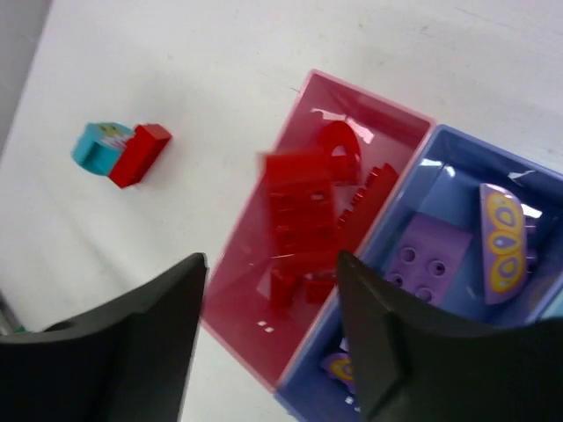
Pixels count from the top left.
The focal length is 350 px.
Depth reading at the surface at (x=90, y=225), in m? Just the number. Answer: 0.396
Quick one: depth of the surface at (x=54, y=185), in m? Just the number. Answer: 0.433
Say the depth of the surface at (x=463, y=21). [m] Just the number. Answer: 0.217
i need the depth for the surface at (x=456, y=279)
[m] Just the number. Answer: 0.211
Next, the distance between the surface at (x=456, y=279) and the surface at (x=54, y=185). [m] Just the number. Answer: 0.458
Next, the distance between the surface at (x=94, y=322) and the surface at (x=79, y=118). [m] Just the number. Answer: 0.413
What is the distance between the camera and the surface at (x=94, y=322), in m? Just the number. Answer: 0.077
